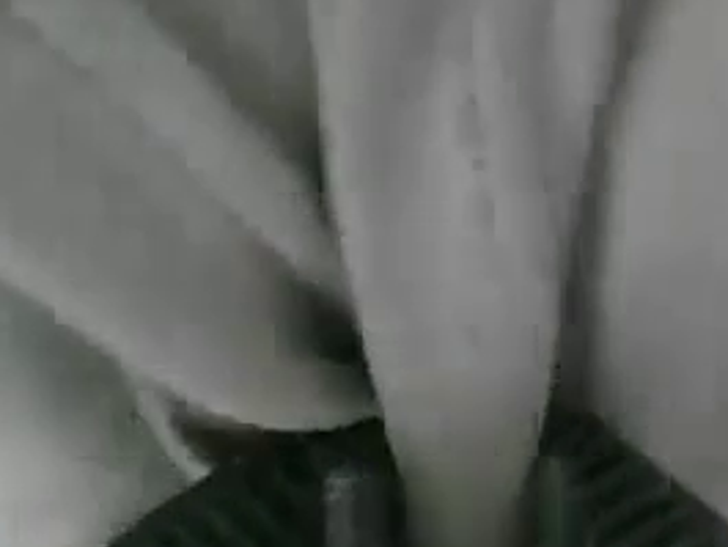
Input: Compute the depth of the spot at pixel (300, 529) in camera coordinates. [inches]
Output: approximately 4.4 inches
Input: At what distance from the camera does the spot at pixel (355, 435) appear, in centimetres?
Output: approximately 12.6 centimetres
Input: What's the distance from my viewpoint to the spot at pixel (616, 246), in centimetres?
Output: approximately 11.8 centimetres
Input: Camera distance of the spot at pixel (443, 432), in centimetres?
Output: approximately 12.1 centimetres
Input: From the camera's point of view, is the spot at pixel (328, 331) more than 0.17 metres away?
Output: no
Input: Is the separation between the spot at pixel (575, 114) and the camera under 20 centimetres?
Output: yes
